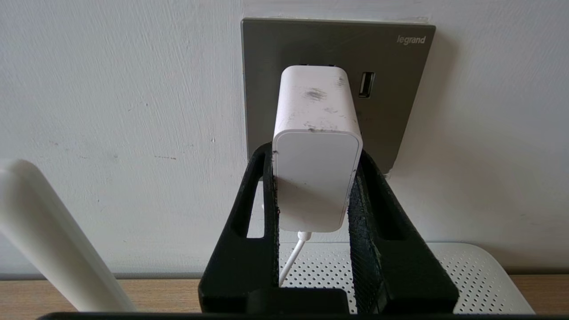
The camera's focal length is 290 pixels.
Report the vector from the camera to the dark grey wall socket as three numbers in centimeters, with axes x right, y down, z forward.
(4.4, -5.4, 13.5)

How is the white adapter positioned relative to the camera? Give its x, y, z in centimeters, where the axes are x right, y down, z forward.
(1.1, -0.9, 10.0)

